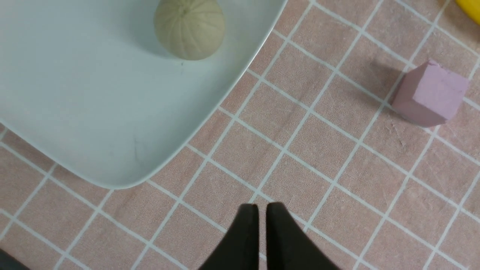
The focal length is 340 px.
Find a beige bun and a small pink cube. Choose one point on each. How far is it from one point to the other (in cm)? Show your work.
Beige bun: at (189, 27), depth: about 23.7 cm
Small pink cube: at (429, 93), depth: about 25.4 cm
Offset in the image plane: about 18.1 cm
Depth offset = 25.4 - 23.7 = 1.7 cm
Total distance = sqrt(offset in the image plane^2 + depth offset^2) = sqrt(18.1^2 + 1.7^2) = 18.2 cm
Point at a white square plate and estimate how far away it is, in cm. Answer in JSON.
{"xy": [93, 124], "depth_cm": 27.4}
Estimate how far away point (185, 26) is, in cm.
23.7
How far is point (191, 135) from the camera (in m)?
0.262
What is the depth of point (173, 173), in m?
0.278
